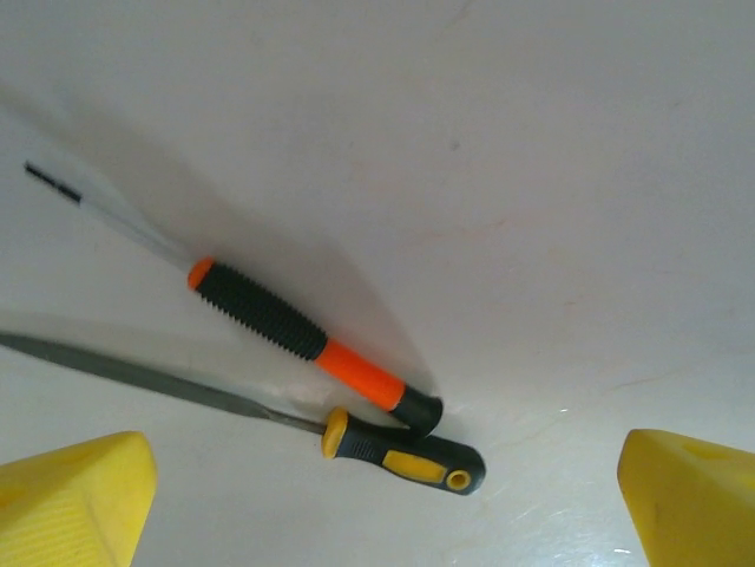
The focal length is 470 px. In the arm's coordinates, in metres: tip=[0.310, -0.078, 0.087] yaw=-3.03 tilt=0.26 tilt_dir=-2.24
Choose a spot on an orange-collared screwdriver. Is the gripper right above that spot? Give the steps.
Orange-collared screwdriver: pixel (248, 301)
Spot straight below the gripper: (347, 333)
Offset right in the image ≈ -0.031 m
Offset up in the image ≈ 0.017 m
Image right, in the arm's axes = (cos(yaw), sin(yaw)) = (cos(-3.03), sin(-3.03)) = (-0.994, -0.111)
Image up, in the arm's axes = (-sin(yaw), cos(yaw)) = (0.111, -0.994)
Move = offset right · image right + offset up · image up = -0.031 · (-0.994, -0.111) + 0.017 · (0.111, -0.994) = (0.033, -0.013) m
New position = tip + move = (0.310, -0.078) + (0.033, -0.013) = (0.343, -0.091) m
Length of the move = √(0.033² + (-0.013)²) = 0.035 m
Lined up (within 0.02 m)? 0.035 ≥ 0.02, so no
